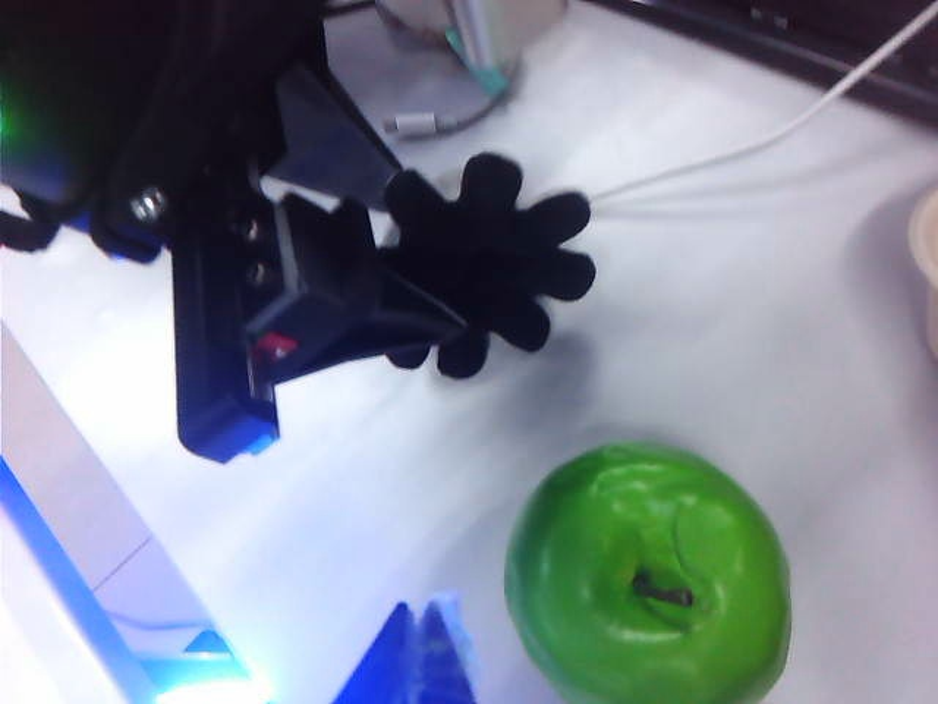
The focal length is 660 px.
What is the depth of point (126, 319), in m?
0.311
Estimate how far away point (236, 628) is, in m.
0.256
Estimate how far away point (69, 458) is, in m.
0.294
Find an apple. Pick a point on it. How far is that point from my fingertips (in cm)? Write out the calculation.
Where the fingertips would meet: at (415, 609), depth ≈ 9.6 cm
Apple: at (647, 571), depth ≈ 17.9 cm
Forward = object depth − fingertip depth = 17.9 − 9.6 = 8.3 cm
Right of the fingertips ≈ 5.4 cm
Down from the fingertips ≈ 2.2 cm
Distance = √(forward² + right² + down²) = √(8.3² + 5.4² + 2.2²) = 10.1 cm
